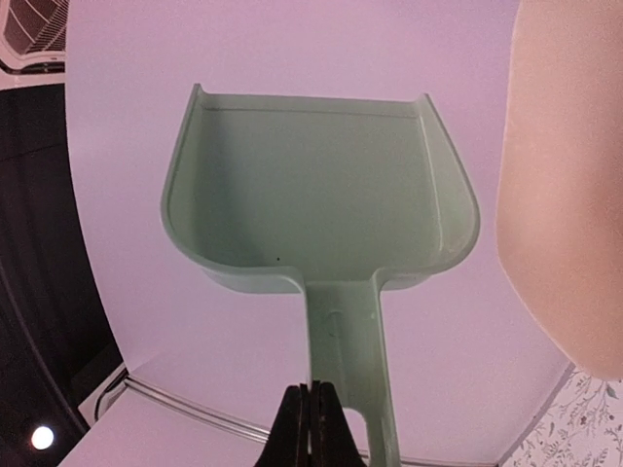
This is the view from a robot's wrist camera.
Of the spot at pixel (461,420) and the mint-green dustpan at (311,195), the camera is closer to the mint-green dustpan at (311,195).
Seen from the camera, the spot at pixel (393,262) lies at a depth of 15.1 cm.
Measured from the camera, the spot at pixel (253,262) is 14.8 cm away.
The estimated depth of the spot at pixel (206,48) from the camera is 39.2 cm.
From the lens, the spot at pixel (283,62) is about 37.7 cm away.
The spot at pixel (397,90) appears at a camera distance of 35.4 cm.
